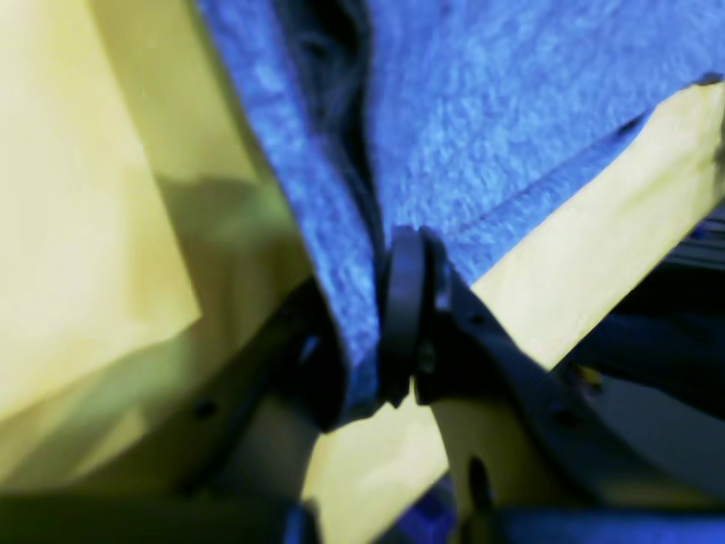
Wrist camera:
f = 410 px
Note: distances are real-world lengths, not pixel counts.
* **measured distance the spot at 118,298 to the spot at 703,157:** 42.7 cm
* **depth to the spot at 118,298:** 8.9 cm
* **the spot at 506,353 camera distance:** 7.4 cm
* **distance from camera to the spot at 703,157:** 32.6 cm
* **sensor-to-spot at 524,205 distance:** 15.5 cm
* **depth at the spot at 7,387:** 8.1 cm
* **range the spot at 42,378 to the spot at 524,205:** 15.1 cm
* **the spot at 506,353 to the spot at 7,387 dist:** 9.3 cm
